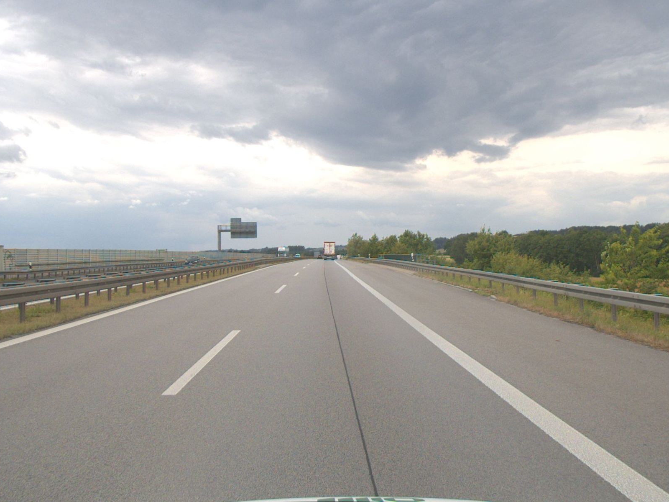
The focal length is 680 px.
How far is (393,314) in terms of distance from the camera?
16.8m

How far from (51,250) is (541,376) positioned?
54958mm

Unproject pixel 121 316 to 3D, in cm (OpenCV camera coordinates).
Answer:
(-507, 149, 1605)

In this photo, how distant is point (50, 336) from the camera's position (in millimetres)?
12285

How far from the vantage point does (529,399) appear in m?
7.14

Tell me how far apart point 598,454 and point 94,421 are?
4.37 meters

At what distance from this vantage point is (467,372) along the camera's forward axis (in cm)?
863

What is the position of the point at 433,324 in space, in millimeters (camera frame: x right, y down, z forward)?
(2118, 1499, 14433)

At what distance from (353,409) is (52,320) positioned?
33.7 ft

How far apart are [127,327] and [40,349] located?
126 inches

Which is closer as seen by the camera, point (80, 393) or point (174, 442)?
point (174, 442)

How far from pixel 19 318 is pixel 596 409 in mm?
12999

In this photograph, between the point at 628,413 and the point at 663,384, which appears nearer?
the point at 628,413

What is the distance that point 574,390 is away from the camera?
757cm

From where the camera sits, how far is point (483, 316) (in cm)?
1600

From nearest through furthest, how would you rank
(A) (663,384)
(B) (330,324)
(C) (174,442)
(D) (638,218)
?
(C) (174,442) < (A) (663,384) < (B) (330,324) < (D) (638,218)

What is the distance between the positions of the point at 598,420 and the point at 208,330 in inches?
339

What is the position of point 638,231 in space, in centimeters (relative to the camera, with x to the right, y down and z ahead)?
(1123, -69, 2492)

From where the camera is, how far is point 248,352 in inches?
402

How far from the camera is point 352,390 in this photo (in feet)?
24.7

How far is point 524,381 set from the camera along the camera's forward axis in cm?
802

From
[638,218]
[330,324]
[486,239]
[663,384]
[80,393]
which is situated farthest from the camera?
[486,239]

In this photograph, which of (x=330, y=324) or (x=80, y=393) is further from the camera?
(x=330, y=324)
